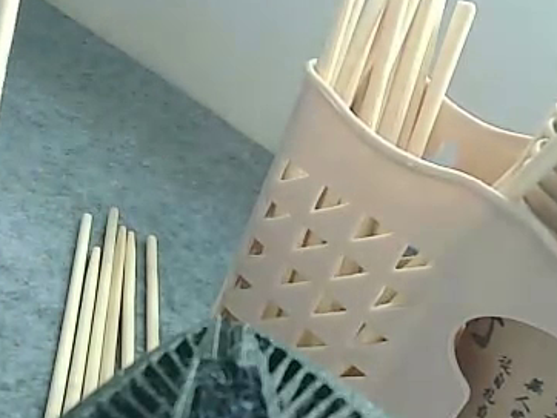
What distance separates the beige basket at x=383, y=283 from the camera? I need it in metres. 0.209 m
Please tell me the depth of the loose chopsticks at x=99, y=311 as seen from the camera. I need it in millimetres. 317 mm
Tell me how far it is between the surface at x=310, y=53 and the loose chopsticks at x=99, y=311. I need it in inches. 10.8 in
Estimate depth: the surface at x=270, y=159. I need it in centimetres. 53.5 cm
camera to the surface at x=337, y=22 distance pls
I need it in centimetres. 21.1 cm
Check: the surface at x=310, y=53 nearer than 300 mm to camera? nope
